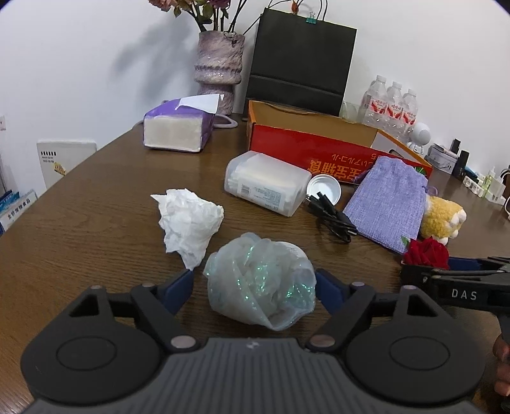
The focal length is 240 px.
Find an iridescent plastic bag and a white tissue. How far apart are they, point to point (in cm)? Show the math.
Iridescent plastic bag: at (259, 281), depth ~ 12.4 cm
White tissue: at (190, 220), depth ~ 18.8 cm
Offset across the image ~ 6.2 cm
Depth offset = 18.8 - 12.4 = 6.4 cm
Straight-line distance = sqrt(offset across the image**2 + depth offset**2) = sqrt(6.2**2 + 6.4**2) = 8.9 cm
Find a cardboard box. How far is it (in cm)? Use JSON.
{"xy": [317, 143], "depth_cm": 30.7}
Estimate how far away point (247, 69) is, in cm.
61.8
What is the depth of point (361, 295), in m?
0.087
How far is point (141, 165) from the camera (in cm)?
32.0
